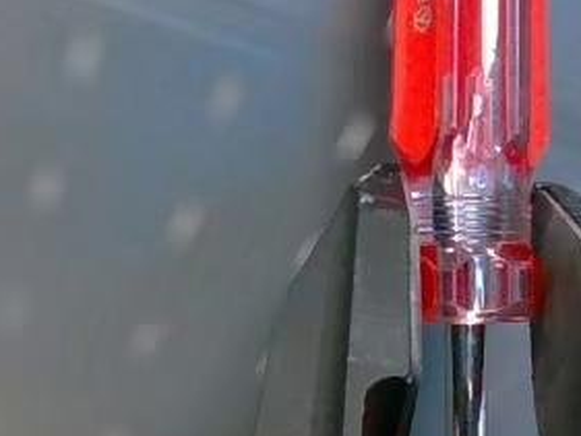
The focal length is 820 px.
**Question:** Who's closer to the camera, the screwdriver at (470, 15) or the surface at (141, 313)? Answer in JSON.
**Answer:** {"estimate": "screwdriver at (470, 15)"}

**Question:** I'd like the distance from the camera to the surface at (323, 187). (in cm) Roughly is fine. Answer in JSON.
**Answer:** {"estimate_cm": 16}

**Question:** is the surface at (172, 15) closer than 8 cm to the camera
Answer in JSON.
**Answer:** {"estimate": false}

